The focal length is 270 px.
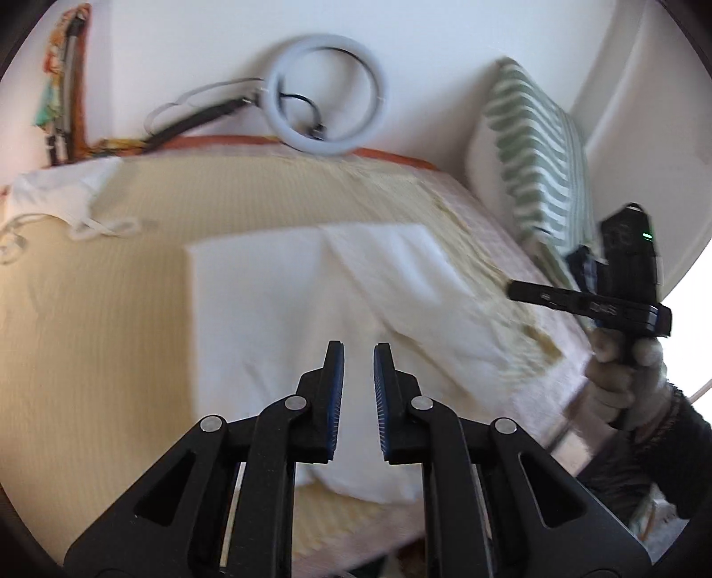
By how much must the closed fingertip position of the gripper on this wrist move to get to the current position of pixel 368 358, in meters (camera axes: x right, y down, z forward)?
(0.010, 0.030, 0.092)

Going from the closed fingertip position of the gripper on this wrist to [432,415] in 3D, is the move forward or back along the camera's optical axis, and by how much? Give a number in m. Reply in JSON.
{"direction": "back", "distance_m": 0.061}

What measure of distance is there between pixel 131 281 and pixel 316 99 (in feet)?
1.561

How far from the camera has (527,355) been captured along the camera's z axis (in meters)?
0.290

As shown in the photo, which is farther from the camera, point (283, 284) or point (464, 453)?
point (283, 284)

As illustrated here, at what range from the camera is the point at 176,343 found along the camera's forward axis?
18.0 cm

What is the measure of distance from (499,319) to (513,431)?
11.54 inches

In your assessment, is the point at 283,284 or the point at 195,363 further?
the point at 283,284

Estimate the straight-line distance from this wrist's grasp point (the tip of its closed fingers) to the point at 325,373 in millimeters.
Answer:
39

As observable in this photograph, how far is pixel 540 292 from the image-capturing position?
0.199m

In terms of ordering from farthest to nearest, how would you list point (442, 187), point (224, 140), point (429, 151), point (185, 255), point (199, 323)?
point (429, 151) > point (442, 187) > point (224, 140) > point (185, 255) > point (199, 323)

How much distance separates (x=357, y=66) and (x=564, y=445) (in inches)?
28.67

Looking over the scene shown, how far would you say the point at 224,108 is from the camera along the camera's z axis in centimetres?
36.5

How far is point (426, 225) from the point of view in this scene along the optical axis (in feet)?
1.341

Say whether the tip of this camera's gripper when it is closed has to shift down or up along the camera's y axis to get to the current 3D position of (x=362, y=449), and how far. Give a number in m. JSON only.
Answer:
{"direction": "down", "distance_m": 0.091}

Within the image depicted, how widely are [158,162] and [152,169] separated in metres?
0.023

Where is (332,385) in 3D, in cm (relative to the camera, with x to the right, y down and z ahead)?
(-0.8, 3.5, 8.6)

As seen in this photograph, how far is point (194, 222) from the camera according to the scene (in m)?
0.265

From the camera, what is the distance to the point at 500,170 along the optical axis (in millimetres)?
580

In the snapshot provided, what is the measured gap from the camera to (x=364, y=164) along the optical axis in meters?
0.499

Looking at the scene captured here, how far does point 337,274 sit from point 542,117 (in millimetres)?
724

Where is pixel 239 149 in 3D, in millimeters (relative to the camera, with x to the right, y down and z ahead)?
(-203, -227, 402)

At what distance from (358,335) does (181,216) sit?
0.241 m

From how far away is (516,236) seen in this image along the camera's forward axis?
0.559m

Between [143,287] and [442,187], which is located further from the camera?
[442,187]

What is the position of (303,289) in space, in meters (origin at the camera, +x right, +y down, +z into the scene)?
(-0.049, 0.008, 0.248)

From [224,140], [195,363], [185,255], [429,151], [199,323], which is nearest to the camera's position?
[195,363]
